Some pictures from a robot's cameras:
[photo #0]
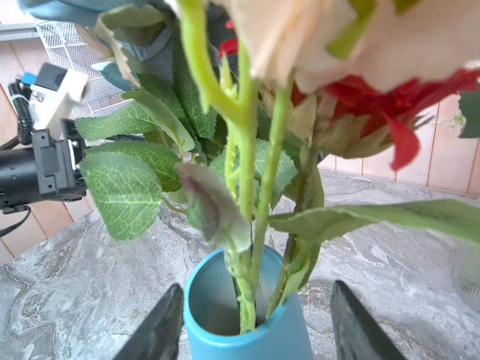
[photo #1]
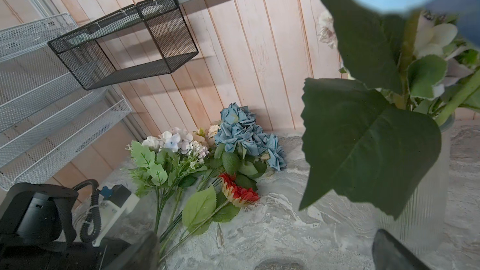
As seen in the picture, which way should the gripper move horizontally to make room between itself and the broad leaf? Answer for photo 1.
Left.
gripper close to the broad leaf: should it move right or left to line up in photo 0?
Left.
